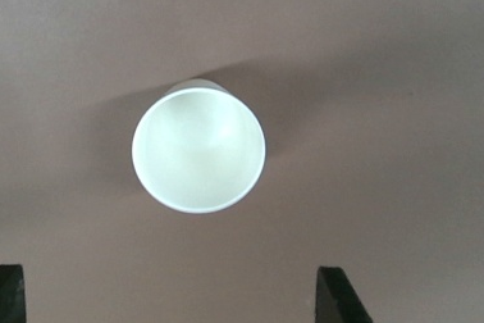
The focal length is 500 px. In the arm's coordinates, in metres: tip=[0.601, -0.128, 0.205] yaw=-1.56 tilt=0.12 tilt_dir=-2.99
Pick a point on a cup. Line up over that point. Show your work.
Cup: at (199, 144)
Spot straight below the gripper: (182, 131)
Gap right in the image ~ 0.012 m
Gap up in the image ~ -0.010 m
Image right, in the arm's axes = (cos(yaw), sin(yaw)) = (cos(-1.56), sin(-1.56)) = (0.011, -1.000)
Image up, in the arm's axes = (-sin(yaw), cos(yaw)) = (1.000, 0.011)
Move = gap right * image right + gap up * image up = 0.012 * (0.011, -1.000) + (-0.010) * (1.000, 0.011) = (-0.010, -0.012) m
Target = tip + move = (0.601, -0.128) + (-0.010, -0.012) = (0.591, -0.140) m
Distance to move = sqrt((-0.010)**2 + (-0.012)**2) = 0.016 m
Lined up already (within 0.02 m)? 0.016 < 0.02, so yes
